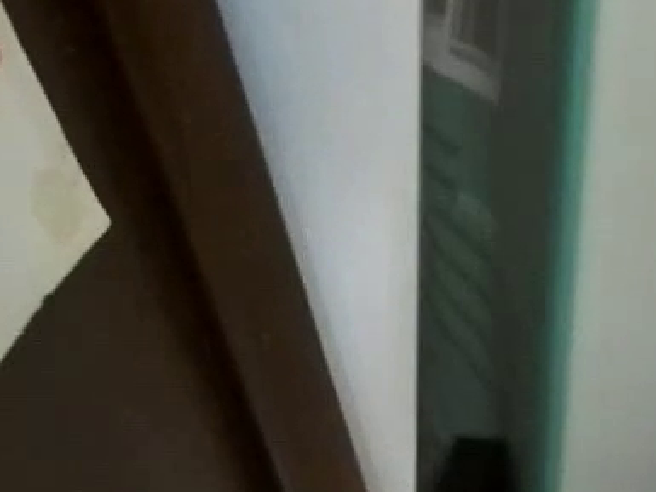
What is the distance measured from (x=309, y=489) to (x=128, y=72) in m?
0.20

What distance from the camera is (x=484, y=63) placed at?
0.488ft

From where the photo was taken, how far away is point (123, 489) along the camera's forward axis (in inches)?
15.20

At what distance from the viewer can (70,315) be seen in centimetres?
35.9

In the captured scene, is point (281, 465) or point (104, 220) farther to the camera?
point (281, 465)

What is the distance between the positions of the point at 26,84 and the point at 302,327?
0.523ft

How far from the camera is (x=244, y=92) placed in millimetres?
431

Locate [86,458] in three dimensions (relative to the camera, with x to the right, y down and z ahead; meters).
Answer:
(-0.072, 0.063, 0.366)

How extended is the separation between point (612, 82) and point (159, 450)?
313 millimetres

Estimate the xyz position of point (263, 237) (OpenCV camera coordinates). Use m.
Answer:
(-0.022, -0.002, 0.435)

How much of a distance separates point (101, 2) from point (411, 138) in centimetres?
11.5

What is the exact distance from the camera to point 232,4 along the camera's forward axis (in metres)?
0.41

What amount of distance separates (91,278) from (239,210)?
0.07 m

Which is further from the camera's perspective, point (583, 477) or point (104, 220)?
point (104, 220)

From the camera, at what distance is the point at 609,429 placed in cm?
12.9

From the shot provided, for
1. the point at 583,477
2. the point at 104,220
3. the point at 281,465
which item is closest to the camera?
the point at 583,477

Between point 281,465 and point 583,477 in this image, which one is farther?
point 281,465

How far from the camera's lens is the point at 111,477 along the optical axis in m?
0.38

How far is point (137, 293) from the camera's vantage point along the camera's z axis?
39.3cm

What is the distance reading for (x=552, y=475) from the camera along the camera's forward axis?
13.1 centimetres

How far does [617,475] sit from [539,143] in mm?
36

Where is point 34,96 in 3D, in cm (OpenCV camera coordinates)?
(-7.8, -4.0, 34.1)

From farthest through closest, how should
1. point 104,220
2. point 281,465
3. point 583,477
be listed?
point 281,465, point 104,220, point 583,477
